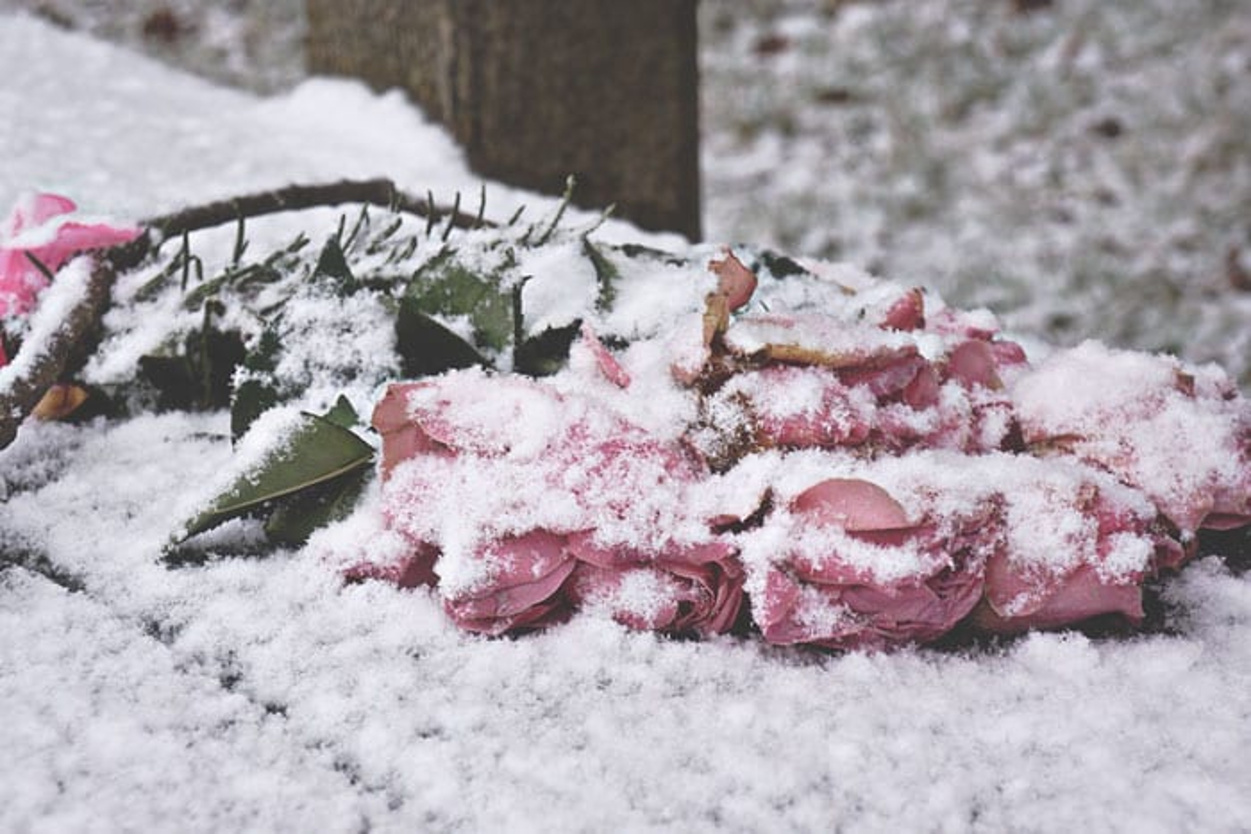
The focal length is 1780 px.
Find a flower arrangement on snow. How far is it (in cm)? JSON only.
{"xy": [817, 483], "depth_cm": 42.1}
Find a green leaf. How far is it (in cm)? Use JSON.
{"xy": [288, 472], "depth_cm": 45.9}
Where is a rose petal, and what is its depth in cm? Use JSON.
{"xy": [851, 506], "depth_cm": 41.5}
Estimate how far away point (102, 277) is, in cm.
54.1
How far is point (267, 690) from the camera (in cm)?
41.3
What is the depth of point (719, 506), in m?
0.427
